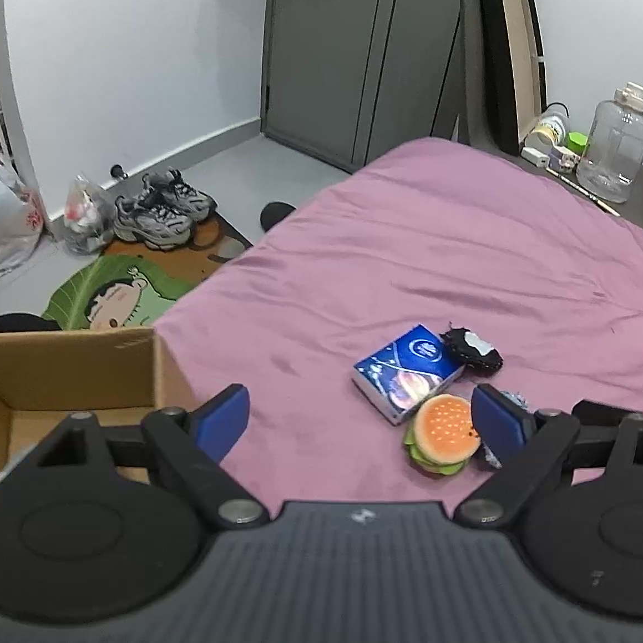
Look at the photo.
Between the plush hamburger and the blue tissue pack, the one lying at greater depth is the blue tissue pack.
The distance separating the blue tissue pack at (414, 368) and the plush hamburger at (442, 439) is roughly 2.4 inches.
